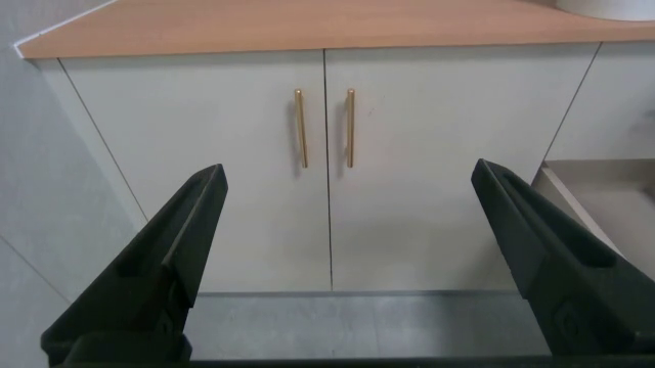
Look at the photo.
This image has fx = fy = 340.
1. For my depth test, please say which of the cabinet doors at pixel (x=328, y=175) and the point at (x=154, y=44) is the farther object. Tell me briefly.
The cabinet doors at pixel (x=328, y=175) sits farther back.
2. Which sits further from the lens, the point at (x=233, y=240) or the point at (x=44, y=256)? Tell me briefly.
The point at (x=233, y=240) is further away.
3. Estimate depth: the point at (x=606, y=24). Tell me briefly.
18.7 inches or so.
